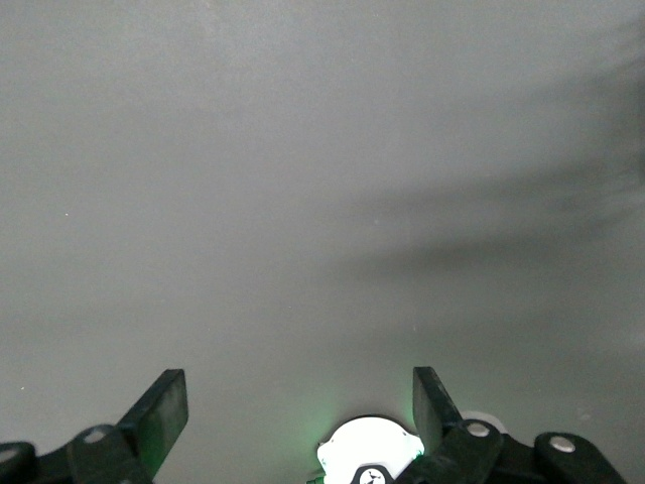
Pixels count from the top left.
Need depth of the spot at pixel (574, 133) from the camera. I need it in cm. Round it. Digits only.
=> 49
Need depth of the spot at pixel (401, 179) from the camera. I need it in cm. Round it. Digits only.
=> 52
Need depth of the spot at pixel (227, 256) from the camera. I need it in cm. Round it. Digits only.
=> 56
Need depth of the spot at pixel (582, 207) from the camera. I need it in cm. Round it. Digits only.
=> 53
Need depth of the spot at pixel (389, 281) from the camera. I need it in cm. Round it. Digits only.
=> 57
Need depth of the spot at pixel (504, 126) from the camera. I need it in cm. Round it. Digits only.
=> 49
